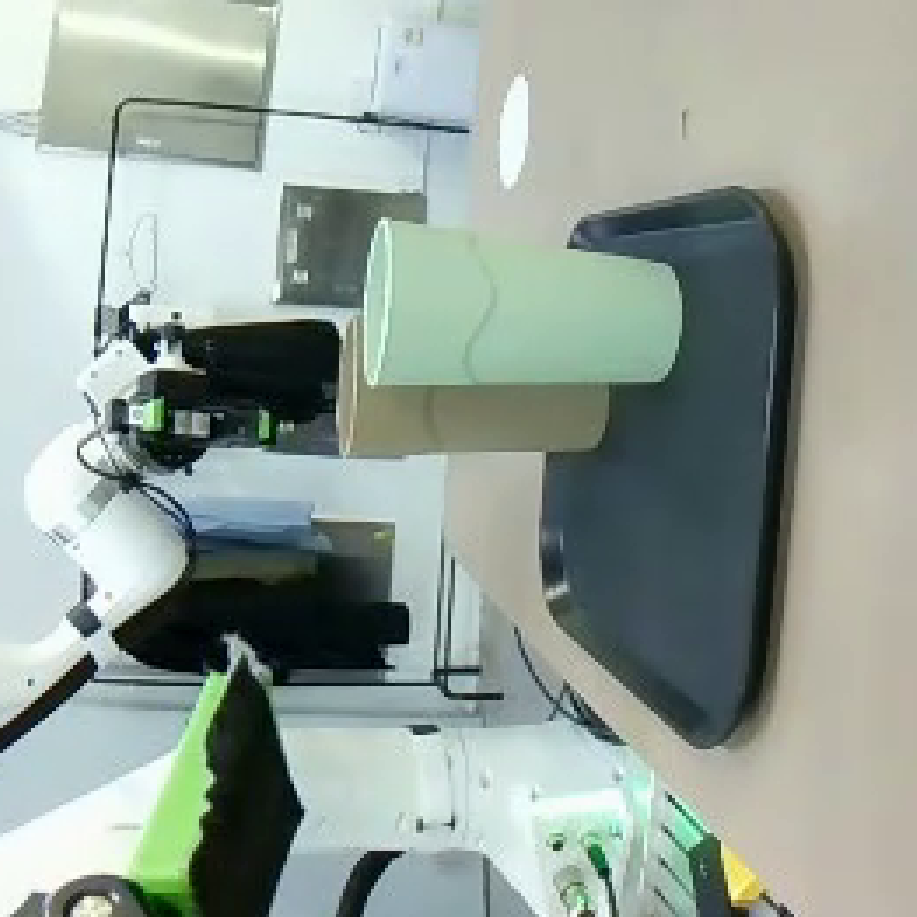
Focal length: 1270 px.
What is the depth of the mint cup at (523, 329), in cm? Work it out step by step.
Actual span ≈ 7.0 cm
Edges: (523, 246), (523, 383)
Apparent span = 383 − 246 = 137 px
Depth = focal length × actual span ÷ apparent span = 1270 × 7.0 ÷ 137 = 64.9 cm
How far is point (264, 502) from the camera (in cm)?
422.0
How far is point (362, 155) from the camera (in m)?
4.413
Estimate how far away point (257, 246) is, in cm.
428.4
